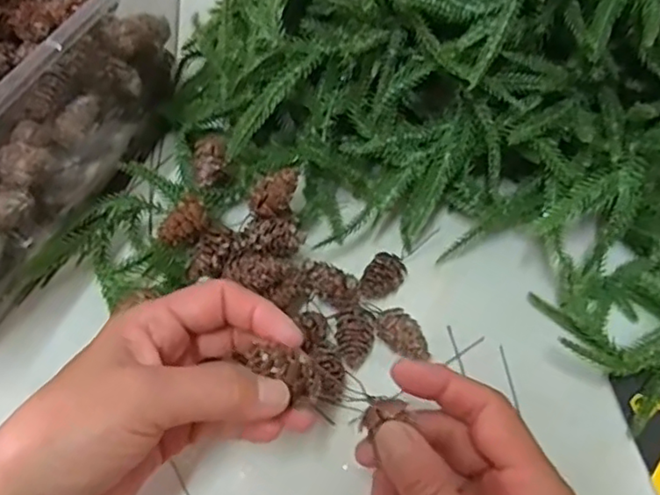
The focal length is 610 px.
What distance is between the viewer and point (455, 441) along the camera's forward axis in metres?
0.266

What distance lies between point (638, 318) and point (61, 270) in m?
0.360

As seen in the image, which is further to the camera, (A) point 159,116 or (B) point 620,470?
(A) point 159,116

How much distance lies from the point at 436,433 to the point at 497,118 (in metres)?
0.202

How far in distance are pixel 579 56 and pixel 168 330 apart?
0.285 metres

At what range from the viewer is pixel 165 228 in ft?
1.130

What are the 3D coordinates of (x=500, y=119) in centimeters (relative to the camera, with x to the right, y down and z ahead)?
(10.4, -7.8, 38.0)

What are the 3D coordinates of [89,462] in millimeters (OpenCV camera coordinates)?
(-85, 76, 210)

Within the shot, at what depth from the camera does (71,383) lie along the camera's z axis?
22.5 cm

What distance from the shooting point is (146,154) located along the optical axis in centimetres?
43.0

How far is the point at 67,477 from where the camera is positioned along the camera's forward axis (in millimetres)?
208

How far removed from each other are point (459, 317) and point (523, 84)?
0.146 m

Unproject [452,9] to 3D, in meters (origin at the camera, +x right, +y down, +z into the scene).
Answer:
(0.071, -0.138, 0.360)

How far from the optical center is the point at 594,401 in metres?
0.365

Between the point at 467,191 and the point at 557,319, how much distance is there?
0.320ft

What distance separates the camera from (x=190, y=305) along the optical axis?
0.858 ft

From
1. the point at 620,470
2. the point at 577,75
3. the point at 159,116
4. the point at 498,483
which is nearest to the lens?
the point at 498,483

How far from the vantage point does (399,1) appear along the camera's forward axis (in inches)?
13.68

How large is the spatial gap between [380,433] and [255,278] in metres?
0.124

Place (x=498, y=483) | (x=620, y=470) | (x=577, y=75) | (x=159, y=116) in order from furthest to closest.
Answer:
(x=159, y=116) → (x=577, y=75) → (x=620, y=470) → (x=498, y=483)

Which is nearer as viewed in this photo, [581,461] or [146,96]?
[581,461]

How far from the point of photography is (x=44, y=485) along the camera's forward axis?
0.205 meters
